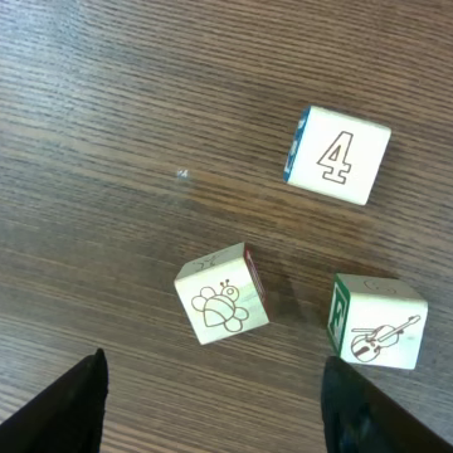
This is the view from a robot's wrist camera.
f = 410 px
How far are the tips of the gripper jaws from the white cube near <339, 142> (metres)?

approx. 0.095 m

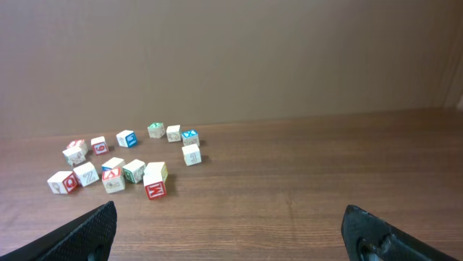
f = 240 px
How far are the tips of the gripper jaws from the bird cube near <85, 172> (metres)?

approx. 0.429 m

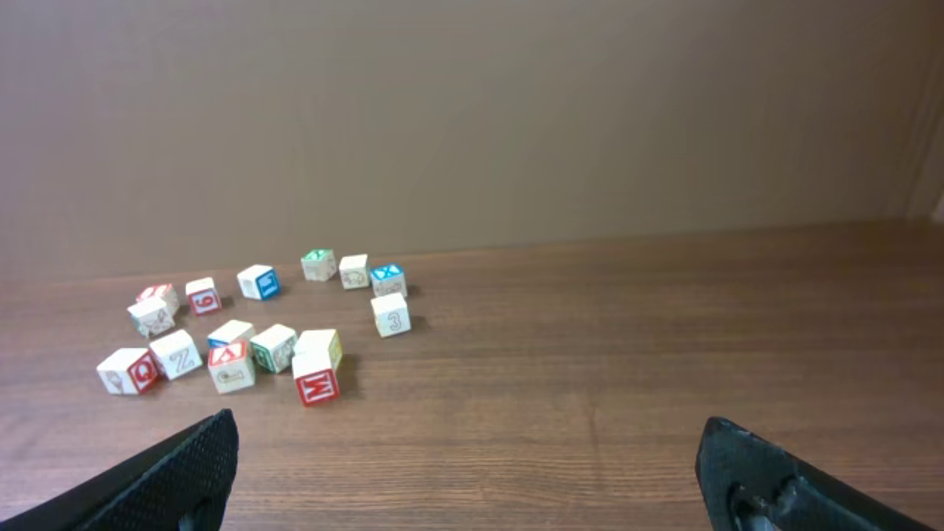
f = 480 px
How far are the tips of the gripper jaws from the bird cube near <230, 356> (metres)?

approx. 0.376 m

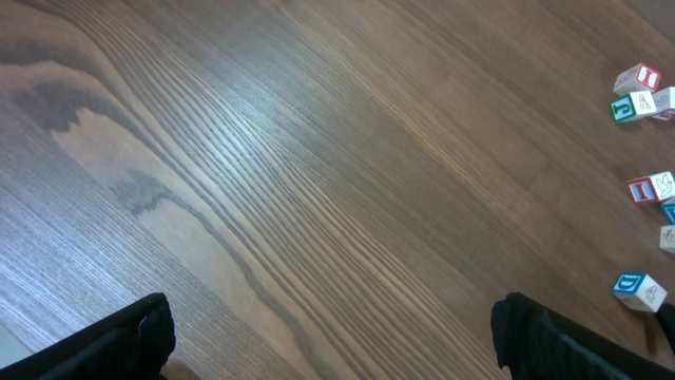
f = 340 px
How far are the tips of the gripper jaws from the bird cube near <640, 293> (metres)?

approx. 0.431 m

